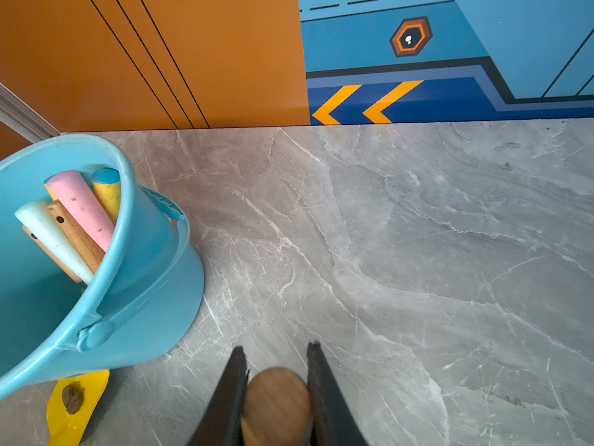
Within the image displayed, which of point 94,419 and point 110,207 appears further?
point 94,419

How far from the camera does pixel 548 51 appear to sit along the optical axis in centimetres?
31.9

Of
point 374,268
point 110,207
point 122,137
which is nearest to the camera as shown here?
point 110,207

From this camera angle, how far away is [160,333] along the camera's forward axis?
0.253 m

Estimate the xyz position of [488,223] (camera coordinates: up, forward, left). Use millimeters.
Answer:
(0, 318, -228)

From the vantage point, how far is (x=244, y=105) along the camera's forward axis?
1.405 ft

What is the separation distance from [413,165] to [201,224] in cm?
31.9

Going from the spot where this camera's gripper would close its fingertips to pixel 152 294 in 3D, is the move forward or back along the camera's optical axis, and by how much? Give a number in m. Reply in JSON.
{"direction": "forward", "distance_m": 0.088}

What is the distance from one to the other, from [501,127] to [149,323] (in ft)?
1.632

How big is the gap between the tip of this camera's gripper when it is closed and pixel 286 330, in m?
0.211

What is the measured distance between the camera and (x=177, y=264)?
214 millimetres

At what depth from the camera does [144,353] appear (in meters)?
0.253

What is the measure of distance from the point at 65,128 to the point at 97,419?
1.873 ft

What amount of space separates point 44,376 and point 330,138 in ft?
1.323

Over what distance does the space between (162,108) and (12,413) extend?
0.470 metres

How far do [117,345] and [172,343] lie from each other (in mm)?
93

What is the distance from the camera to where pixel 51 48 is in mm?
370

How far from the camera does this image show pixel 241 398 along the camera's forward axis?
0.070 metres

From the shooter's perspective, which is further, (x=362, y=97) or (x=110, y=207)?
(x=362, y=97)

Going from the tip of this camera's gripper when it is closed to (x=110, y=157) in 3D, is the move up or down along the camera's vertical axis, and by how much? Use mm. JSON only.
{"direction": "up", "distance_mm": 104}

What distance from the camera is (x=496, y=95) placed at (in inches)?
14.54

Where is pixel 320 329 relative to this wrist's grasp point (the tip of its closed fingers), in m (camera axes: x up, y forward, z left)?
(-0.065, 0.196, -0.033)

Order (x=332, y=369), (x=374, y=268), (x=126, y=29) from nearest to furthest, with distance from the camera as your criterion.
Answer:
1. (x=332, y=369)
2. (x=374, y=268)
3. (x=126, y=29)

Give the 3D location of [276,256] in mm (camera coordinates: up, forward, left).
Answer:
(-42, 335, 30)

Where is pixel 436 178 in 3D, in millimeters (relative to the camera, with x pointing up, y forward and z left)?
(56, 352, -187)

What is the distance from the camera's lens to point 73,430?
0.270 meters

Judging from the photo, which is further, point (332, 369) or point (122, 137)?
point (122, 137)
